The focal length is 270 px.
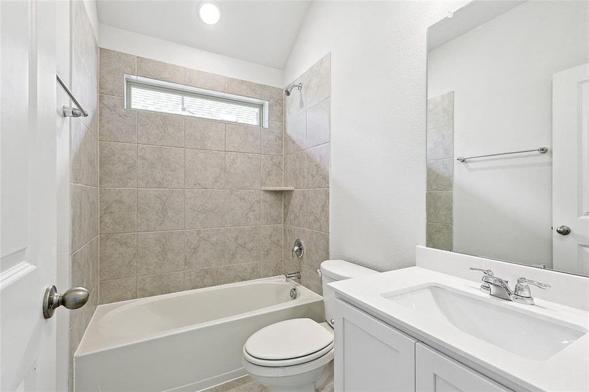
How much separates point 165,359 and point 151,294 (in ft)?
2.35

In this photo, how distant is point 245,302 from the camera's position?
2318 mm

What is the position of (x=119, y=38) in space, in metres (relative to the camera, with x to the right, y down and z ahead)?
(-1.29, -1.17, 1.99)

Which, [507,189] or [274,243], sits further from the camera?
[274,243]

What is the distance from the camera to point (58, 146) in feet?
3.54

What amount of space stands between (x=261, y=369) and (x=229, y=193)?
145 cm

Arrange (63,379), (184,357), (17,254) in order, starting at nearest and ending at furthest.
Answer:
(17,254) → (63,379) → (184,357)

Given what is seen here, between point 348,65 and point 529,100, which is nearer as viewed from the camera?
point 529,100

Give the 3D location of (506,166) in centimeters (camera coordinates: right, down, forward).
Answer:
(80, -11, 101)

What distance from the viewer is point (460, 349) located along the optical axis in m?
0.58

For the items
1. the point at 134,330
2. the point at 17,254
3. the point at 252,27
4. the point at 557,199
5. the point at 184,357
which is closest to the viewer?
the point at 17,254

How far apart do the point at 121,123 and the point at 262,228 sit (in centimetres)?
141

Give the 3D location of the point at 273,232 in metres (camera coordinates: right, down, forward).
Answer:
(-0.20, 0.35, 2.57)

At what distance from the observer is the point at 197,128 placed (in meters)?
2.24

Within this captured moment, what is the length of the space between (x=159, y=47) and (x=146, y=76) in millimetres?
267

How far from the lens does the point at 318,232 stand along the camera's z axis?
6.78 ft

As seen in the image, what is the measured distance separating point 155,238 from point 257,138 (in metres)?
1.22

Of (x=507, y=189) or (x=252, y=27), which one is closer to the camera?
(x=507, y=189)

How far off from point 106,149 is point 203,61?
41.5 inches

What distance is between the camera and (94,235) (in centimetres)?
175

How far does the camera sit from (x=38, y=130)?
500mm

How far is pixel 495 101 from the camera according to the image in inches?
40.9

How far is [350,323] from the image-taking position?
35.6 inches
